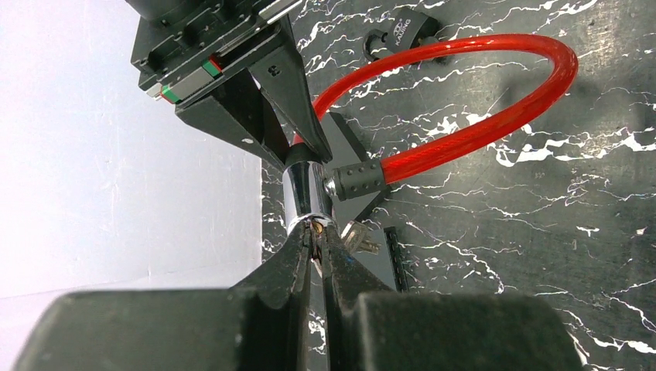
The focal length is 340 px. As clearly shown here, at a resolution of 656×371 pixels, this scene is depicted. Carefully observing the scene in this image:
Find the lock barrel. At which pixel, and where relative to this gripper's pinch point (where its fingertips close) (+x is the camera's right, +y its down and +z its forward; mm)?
[306, 197], offset (-5, -13, 11)

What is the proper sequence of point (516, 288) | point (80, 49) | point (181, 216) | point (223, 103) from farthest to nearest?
point (181, 216), point (80, 49), point (516, 288), point (223, 103)

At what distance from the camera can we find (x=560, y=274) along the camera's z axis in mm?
319

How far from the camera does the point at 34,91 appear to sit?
0.485 meters

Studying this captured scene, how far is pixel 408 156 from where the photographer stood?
0.165m

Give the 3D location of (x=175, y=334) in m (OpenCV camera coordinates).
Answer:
(-0.013, 0.013, 0.031)

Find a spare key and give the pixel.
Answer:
[357, 236]

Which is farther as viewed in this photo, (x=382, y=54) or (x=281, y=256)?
(x=382, y=54)

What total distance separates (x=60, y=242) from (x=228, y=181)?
0.294 metres

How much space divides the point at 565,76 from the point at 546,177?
0.543 feet

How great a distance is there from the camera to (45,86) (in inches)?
19.37

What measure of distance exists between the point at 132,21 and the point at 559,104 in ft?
2.065

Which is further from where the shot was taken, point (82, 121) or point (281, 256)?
point (82, 121)

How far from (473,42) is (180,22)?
22.9 cm

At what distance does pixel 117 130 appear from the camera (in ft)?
1.828

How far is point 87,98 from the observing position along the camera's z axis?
0.525 metres

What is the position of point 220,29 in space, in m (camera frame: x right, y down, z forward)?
(-0.040, -0.063, 0.132)

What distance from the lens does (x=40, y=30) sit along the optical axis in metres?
0.483

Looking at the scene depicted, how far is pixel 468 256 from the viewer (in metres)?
0.387
